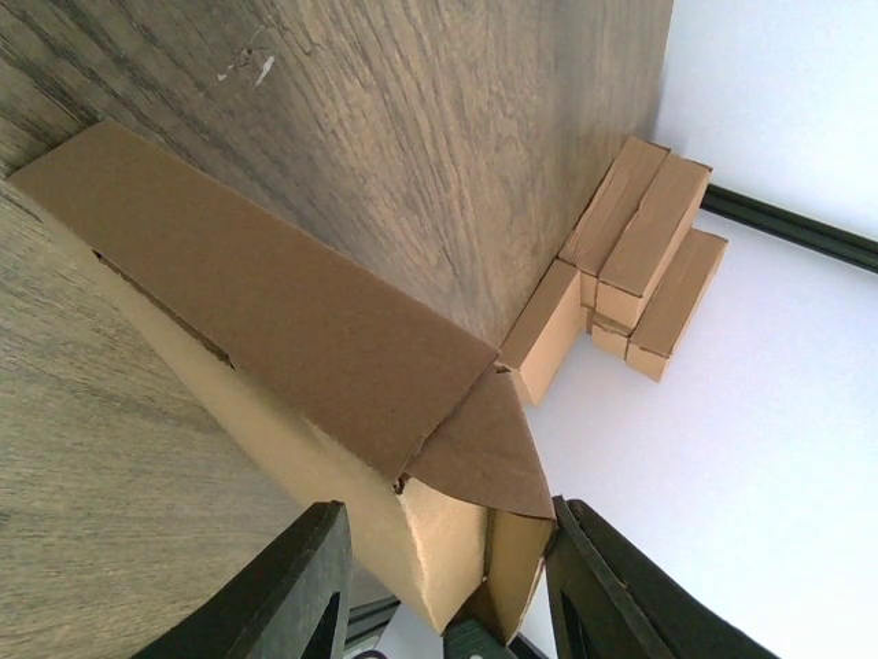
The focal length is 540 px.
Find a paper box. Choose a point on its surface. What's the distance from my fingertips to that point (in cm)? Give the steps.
Where the fingertips would meet: at (447, 530), depth ~ 9.5 cm
Paper box: at (645, 250), depth ~ 59.8 cm
Forward = object depth - fingertip depth = 59.8 - 9.5 = 50.3 cm
Right of the fingertips ~ 22.3 cm
Down from the fingertips ~ -12.8 cm
Total distance = sqrt(forward**2 + right**2 + down**2) = sqrt(50.3**2 + 22.3**2 + (-12.8)**2) = 56.5 cm
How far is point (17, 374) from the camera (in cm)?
15.9
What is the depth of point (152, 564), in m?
0.253
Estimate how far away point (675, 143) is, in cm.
78.4
